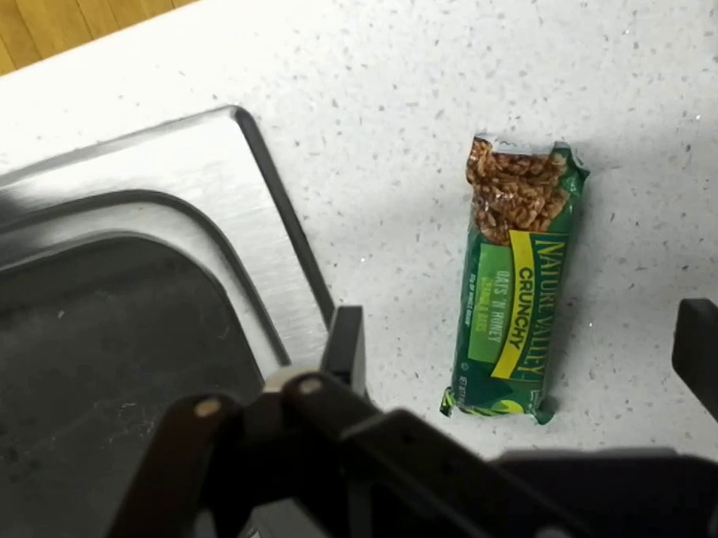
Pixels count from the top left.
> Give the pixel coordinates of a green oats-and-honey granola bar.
(513,298)
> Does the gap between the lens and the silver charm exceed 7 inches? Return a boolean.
No silver charm in this image.
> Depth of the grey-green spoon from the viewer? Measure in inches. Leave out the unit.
No grey-green spoon in this image.
